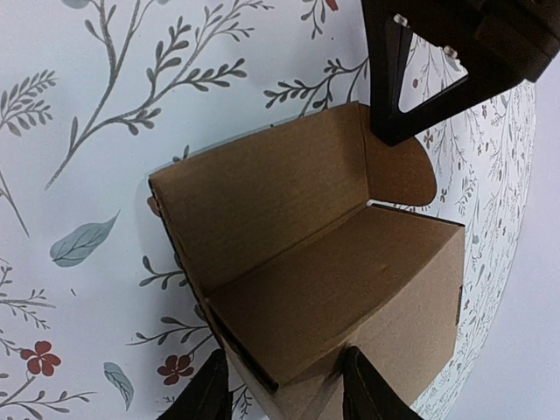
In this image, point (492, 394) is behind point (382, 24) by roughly 31.4 cm.
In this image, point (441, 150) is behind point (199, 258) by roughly 9.4 cm.
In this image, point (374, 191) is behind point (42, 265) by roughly 7.3 cm.
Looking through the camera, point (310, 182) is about 13.6 cm away.
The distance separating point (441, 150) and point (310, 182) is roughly 14.0 cm.
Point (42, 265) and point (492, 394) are 69.3 cm apart.
